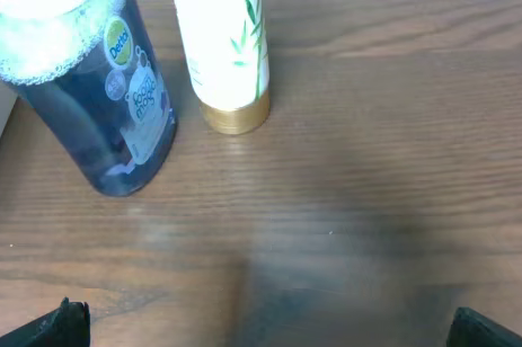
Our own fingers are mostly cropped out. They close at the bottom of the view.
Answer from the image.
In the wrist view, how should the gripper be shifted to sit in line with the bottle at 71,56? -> It needs 3.2 in to the left and 2.5 in up.
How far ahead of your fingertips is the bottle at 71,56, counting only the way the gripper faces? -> I'd say 3.5 in.
